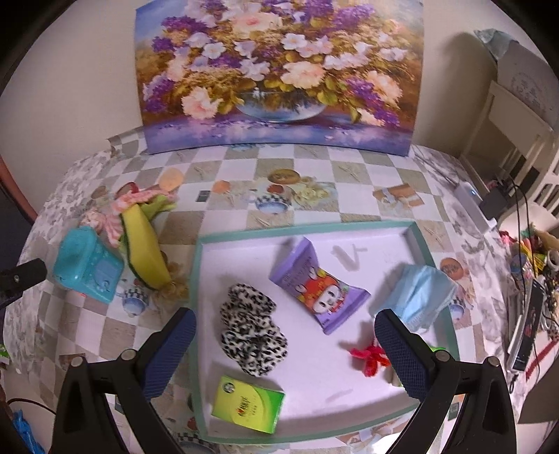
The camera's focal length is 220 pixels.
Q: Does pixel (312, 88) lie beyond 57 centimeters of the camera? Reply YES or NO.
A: NO
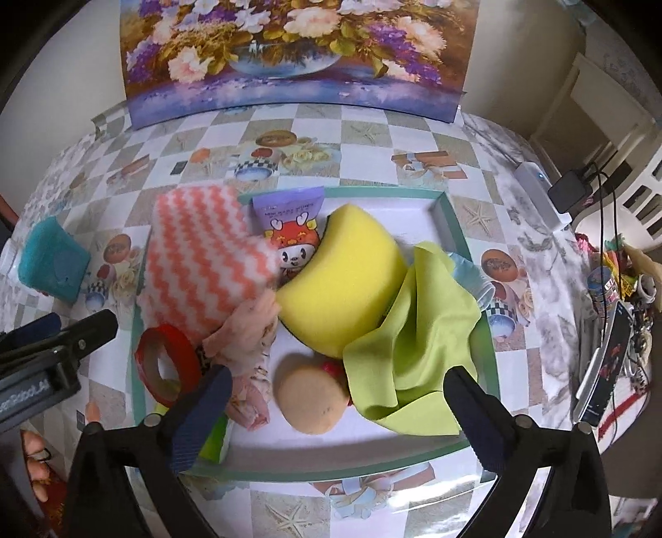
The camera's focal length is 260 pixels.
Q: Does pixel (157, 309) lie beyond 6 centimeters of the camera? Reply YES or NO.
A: YES
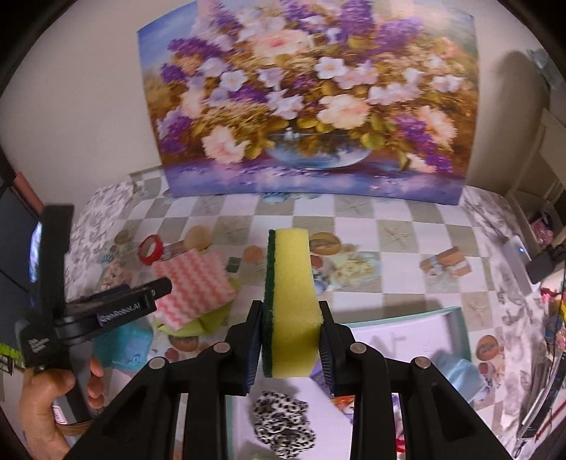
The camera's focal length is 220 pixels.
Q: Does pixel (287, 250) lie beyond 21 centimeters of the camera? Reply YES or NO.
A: NO
